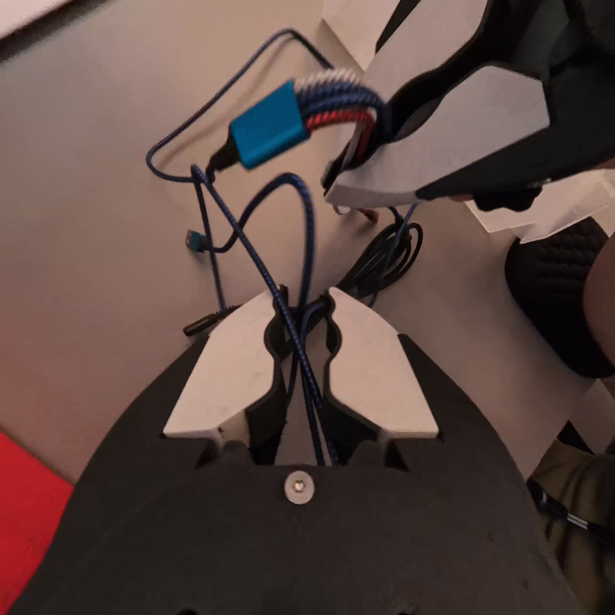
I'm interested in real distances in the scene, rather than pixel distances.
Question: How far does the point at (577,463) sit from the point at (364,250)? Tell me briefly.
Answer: 15.5in

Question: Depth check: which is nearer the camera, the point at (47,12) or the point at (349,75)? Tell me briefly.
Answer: Going with the point at (349,75).

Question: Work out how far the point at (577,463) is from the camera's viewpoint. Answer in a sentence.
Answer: It's about 12.9in away.

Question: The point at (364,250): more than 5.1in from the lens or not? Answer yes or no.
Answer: Yes.

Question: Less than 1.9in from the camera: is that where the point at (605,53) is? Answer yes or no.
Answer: No.

